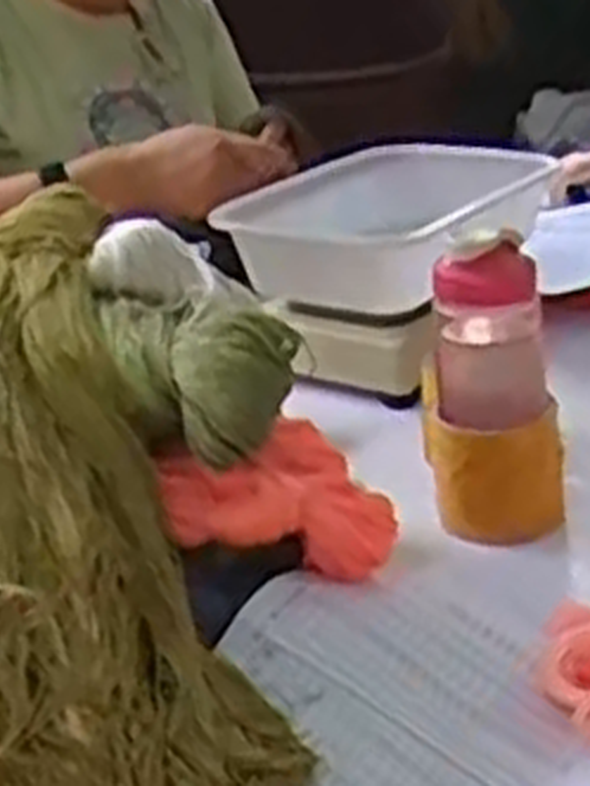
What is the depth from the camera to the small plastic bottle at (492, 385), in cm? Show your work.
Edges: (466, 234), (512, 544)
Actual size across the line of sight ≈ 20.2 cm
Size in the image = √((512 − 466)² + (544 − 234)²) = 313 px
Focal length ≈ 1410 px
Depth = focal length × actual size ÷ size in the image = 1410 × 20.2 ÷ 313 = 91.0 cm
